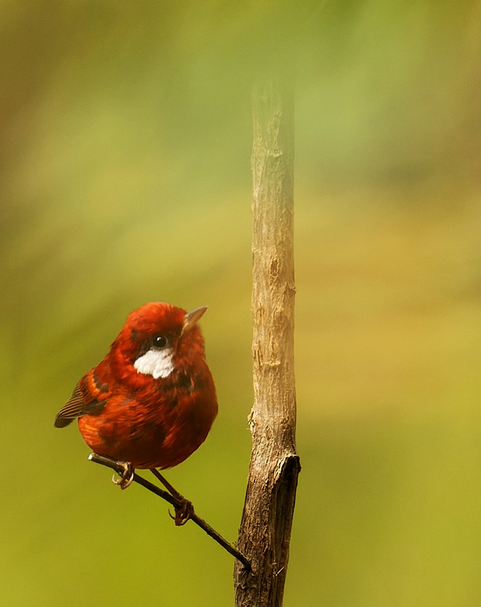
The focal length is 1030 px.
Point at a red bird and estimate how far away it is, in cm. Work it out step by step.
Pixel: (147, 393)
Edge pixels: (120, 483), (182, 310)
Span in pixels = √((182 - 120)² + (483 - 310)²) = 184 px
True span ≈ 7.9 cm
Distance = focal length × true span / span in pixels = 1030 × 7.9 / 184 = 44.2 cm
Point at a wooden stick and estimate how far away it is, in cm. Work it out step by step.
Pixel: (175, 504)
Edge pixels: (91, 453), (250, 564)
Span in pixels = √((250 - 91)² + (564 - 453)²) = 194 px
True span ≈ 8.2 cm
Distance = focal length × true span / span in pixels = 1030 × 8.2 / 194 = 43.5 cm
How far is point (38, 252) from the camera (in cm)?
45.9
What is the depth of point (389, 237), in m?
0.478
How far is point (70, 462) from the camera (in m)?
0.465
